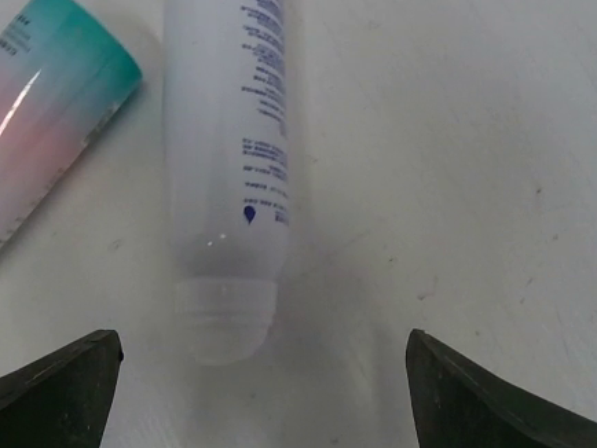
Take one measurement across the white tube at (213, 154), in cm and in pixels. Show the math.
Physical size ≈ 4.0 cm
Edges: (167, 156), (285, 153)
Size in the image = √((285 - 167)² + (156 - 153)²) = 118 px
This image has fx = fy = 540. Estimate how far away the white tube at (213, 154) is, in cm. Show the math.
Depth = focal length · physical size / size in the image = 540 · 4.0 / 118 = 18.3 cm
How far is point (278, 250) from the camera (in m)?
0.178
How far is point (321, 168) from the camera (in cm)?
20.9
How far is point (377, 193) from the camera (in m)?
0.206
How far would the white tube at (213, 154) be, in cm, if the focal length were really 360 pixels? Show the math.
Depth = focal length · physical size / size in the image = 360 · 4.0 / 118 = 12.2 cm
